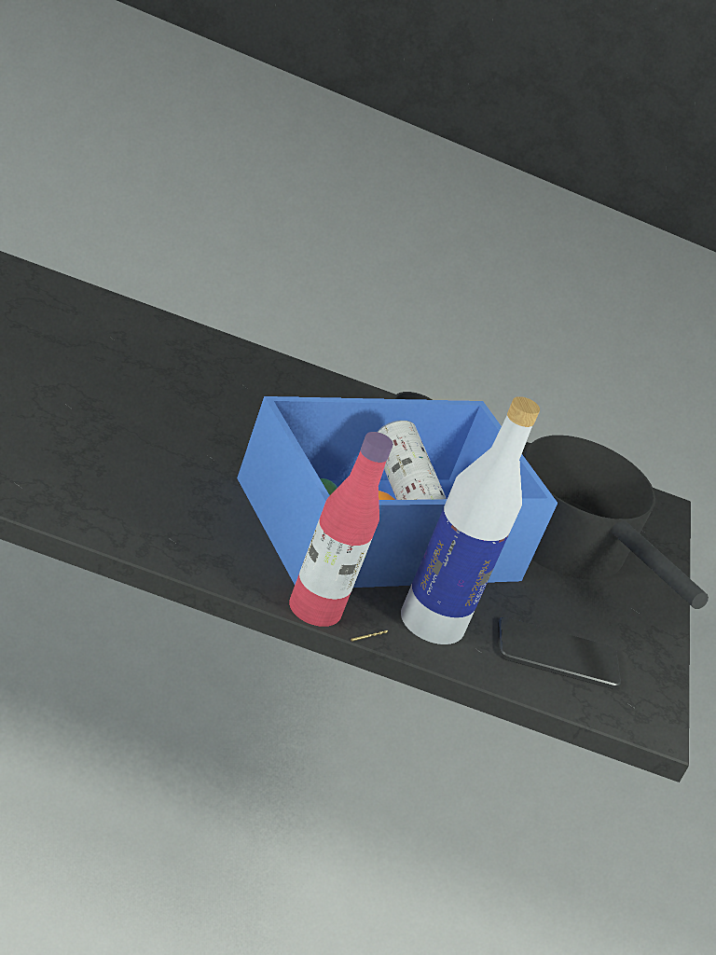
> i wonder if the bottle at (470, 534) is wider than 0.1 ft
Yes
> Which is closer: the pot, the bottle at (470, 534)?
That's the bottle.
